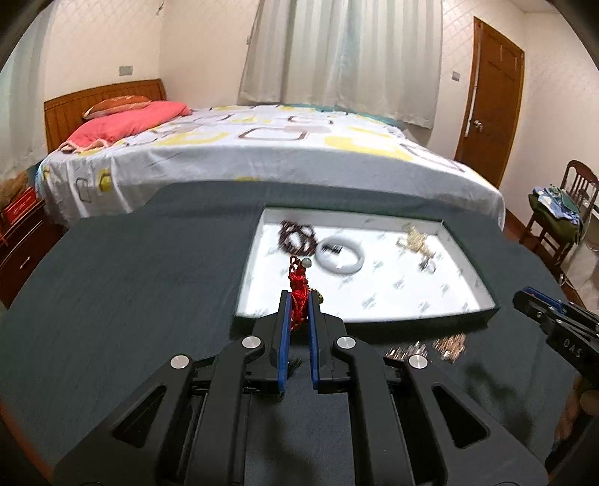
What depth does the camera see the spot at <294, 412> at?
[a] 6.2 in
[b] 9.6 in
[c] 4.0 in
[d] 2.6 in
a
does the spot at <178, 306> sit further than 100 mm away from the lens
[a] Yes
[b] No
a
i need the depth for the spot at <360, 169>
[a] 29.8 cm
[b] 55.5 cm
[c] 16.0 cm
b
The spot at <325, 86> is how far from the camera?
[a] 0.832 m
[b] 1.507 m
b
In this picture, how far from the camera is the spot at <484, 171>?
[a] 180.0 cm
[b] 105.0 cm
a
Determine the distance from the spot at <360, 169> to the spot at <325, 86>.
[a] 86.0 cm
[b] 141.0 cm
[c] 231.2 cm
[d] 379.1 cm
b
